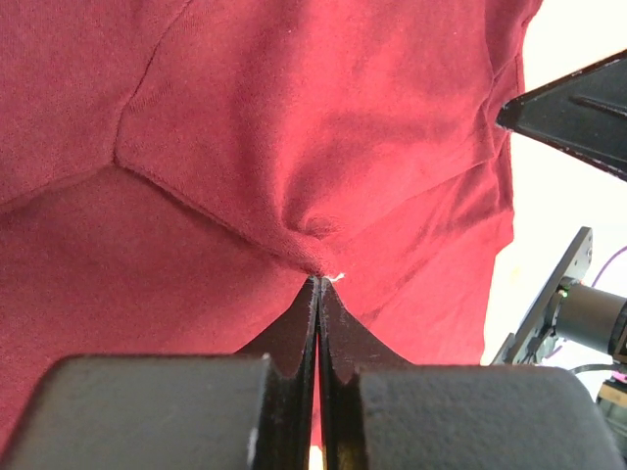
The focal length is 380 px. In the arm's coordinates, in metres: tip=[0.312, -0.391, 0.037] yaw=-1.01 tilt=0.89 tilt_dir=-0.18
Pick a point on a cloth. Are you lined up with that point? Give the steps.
Cloth: at (206, 154)
Going straight down, the gripper lands at: (284, 274)
Error right in the picture: about -0.036 m
Error up in the picture: about 0.052 m
Picture right, in the arm's axes = (cos(yaw), sin(yaw)) = (cos(-1.01), sin(-1.01)) = (0.532, -0.847)
Picture up, in the arm's axes = (-sin(yaw), cos(yaw)) = (0.847, 0.532)
Move = error right * picture right + error up * picture up = -0.036 * (0.532, -0.847) + 0.052 * (0.847, 0.532) = (0.025, 0.058) m
Target = tip + move = (0.312, -0.391) + (0.025, 0.058) = (0.337, -0.333) m
Distance to move = sqrt(0.025^2 + 0.058^2) = 0.063 m
Lined up (within 0.02 m)? 0.063 >= 0.02, so no
